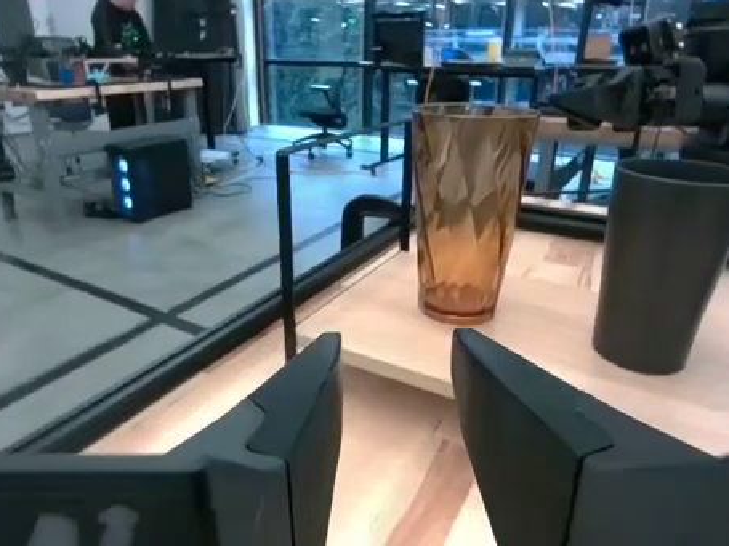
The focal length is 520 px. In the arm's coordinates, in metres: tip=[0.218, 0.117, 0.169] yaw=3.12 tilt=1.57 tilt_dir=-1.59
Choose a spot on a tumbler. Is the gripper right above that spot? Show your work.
Tumbler: at (473, 210)
Where the gripper would land: below the picture
Offset right in the picture ≈ 0.075 m
Offset up in the picture ≈ 0.251 m
Picture right, in the arm's axes = (cos(yaw), sin(yaw)) = (cos(3.12), sin(3.12)) = (-1.000, 0.022)
Picture up, in the arm's axes = (-sin(yaw), cos(yaw)) = (-0.022, -1.000)
Move = offset right · picture right + offset up · picture up = 0.075 · (-1.000, 0.022) + 0.251 · (-0.022, -1.000) = (-0.081, -0.249) m
New position = tip + move = (0.218, 0.117) + (-0.081, -0.249) = (0.137, -0.132) m
Length of the move = √((-0.081)² + (-0.249)²) = 0.262 m
Lined up (within 0.02 m)? 0.262 ≥ 0.02, so no
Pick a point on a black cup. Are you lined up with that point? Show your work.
Black cup: at (670, 258)
Where the gripper would land: below the picture
Offset right in the picture ≈ 0.179 m
Offset up in the picture ≈ 0.190 m
Picture right, in the arm's axes = (cos(yaw), sin(yaw)) = (cos(3.12), sin(3.12)) = (-1.000, 0.022)
Picture up, in the arm's axes = (-sin(yaw), cos(yaw)) = (-0.022, -1.000)
Move = offset right · picture right + offset up · picture up = 0.179 · (-1.000, 0.022) + 0.190 · (-0.022, -1.000) = (-0.183, -0.186) m
New position = tip + move = (0.218, 0.117) + (-0.183, -0.186) = (0.035, -0.069) m
Length of the move = √((-0.183)² + (-0.186)²) = 0.261 m
Lined up (within 0.02 m)? 0.261 ≥ 0.02, so no
